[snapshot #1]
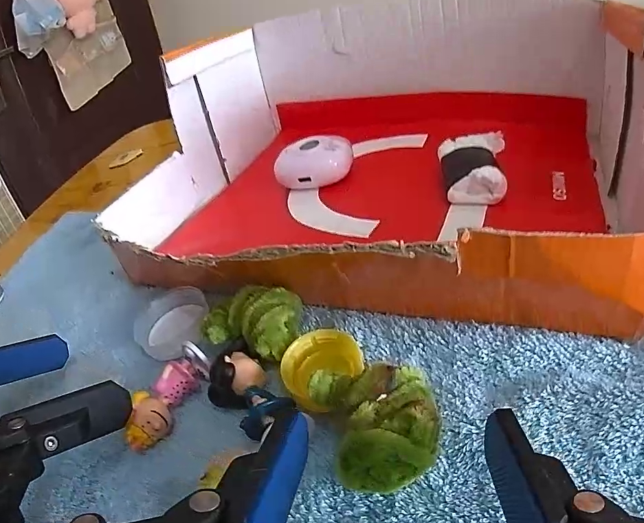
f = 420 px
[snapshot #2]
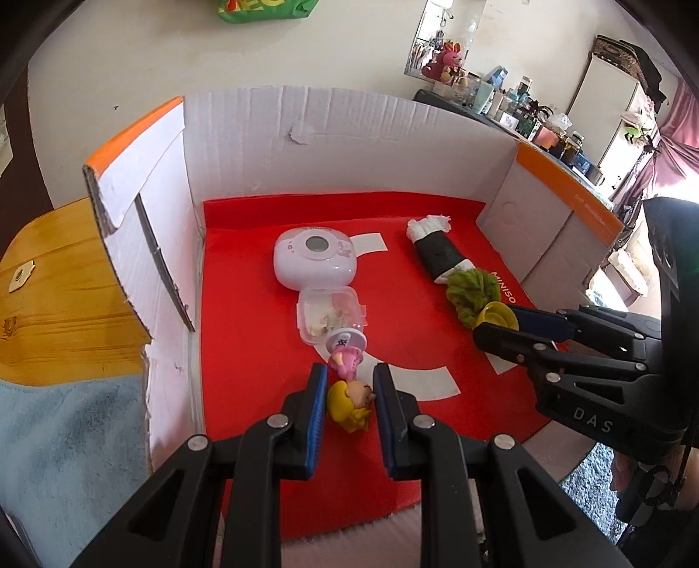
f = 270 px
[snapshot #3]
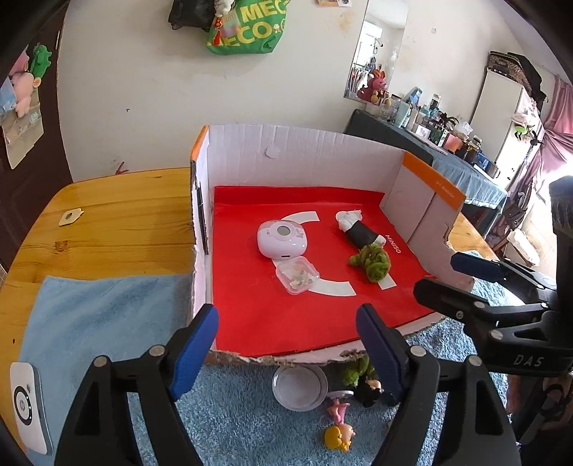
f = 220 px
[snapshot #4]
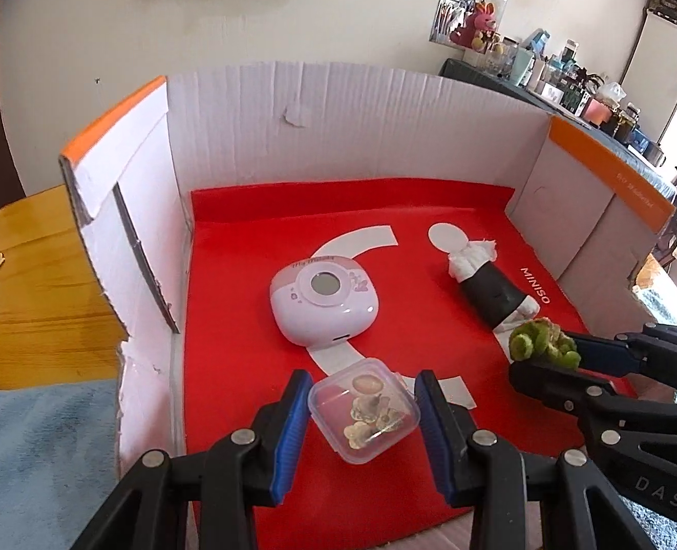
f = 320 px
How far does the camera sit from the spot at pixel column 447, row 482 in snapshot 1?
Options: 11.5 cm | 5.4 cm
11.5 cm
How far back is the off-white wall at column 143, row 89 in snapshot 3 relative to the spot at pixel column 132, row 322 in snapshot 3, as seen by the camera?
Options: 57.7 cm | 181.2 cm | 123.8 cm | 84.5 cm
57.7 cm
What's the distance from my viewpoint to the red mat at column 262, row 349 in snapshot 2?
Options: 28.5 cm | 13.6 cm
13.6 cm
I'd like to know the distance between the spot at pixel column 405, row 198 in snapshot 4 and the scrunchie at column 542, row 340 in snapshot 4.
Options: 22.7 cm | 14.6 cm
14.6 cm
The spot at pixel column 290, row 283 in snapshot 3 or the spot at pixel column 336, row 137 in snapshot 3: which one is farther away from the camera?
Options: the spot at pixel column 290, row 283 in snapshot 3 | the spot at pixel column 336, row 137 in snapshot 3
the spot at pixel column 336, row 137 in snapshot 3
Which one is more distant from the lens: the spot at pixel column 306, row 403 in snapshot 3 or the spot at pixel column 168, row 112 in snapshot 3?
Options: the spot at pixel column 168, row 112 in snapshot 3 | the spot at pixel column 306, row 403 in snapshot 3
the spot at pixel column 168, row 112 in snapshot 3
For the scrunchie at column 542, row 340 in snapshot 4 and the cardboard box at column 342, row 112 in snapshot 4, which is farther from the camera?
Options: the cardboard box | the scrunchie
the cardboard box
